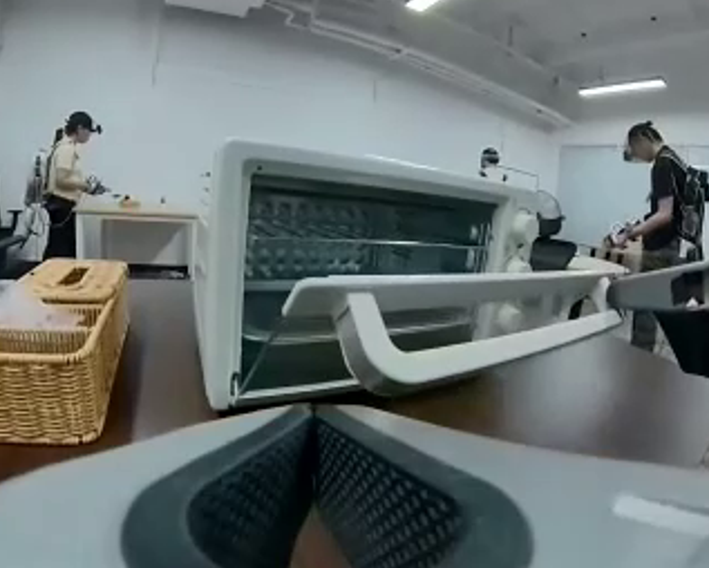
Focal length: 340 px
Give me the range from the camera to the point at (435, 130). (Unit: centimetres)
approx. 436.3 centimetres
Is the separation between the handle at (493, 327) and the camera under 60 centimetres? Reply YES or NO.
YES
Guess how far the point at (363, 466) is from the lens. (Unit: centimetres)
approx. 8.8 centimetres
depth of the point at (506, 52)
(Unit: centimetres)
approx. 400.9 centimetres
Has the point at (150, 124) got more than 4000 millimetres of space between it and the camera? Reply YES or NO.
NO
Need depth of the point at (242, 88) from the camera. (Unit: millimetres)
approx. 3127 millimetres
